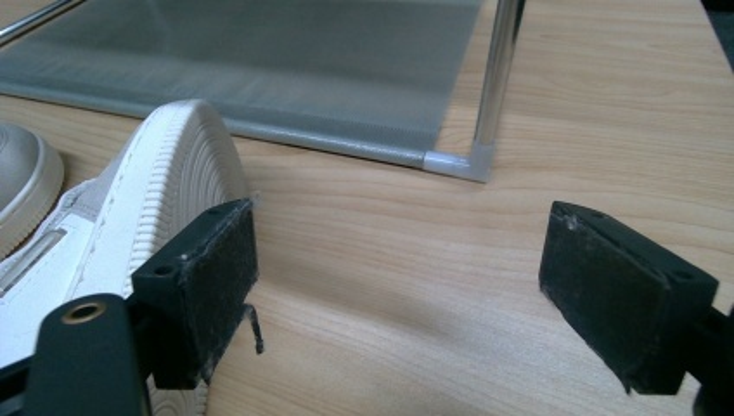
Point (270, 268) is 0.0 cm above the table.
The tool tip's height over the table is 6.3 cm.
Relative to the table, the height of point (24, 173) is 1.9 cm.
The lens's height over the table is 15.5 cm.
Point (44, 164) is 1.6 cm above the table.
